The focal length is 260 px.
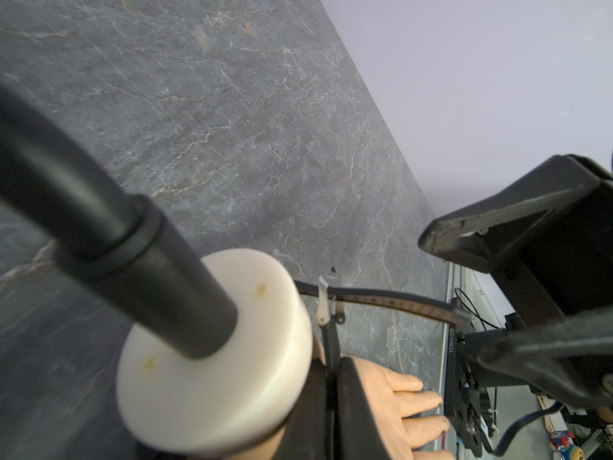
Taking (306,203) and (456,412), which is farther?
(456,412)

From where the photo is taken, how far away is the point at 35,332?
0.095 meters

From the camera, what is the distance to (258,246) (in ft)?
0.569

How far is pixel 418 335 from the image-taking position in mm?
284

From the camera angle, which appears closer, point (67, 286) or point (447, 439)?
point (67, 286)

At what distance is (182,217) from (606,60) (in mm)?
647

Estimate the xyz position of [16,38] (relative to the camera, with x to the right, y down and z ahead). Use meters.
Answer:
(-0.129, -0.080, 0.122)

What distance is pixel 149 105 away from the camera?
0.155m

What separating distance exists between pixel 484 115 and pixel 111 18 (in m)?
0.569

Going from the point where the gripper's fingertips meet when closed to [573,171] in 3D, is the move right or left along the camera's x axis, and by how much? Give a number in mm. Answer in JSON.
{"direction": "right", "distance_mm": 100}

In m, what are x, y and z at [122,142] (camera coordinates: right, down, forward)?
(-0.094, -0.042, 0.137)

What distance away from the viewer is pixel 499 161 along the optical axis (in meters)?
0.498

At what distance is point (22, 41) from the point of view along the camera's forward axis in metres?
0.123

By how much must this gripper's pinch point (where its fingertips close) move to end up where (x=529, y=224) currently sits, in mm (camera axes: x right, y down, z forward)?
(97, -52, 16)

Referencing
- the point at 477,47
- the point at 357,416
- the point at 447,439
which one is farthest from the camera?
the point at 477,47

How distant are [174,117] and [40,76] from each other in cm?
5.7

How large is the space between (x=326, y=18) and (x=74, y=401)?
59.3 centimetres

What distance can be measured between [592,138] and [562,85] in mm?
108

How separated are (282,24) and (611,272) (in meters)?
0.380

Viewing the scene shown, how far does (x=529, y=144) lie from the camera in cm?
46.6

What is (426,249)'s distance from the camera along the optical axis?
0.106 m

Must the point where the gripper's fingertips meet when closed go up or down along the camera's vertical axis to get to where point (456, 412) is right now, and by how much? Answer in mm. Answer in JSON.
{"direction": "down", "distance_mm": 130}

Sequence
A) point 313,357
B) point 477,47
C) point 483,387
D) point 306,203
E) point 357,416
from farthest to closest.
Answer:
point 477,47, point 483,387, point 306,203, point 313,357, point 357,416

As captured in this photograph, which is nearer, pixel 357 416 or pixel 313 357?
pixel 357 416

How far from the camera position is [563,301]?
0.109 meters

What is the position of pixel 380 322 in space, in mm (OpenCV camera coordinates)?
(71, 82, 241)

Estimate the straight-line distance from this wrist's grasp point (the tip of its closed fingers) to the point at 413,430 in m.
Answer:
0.163
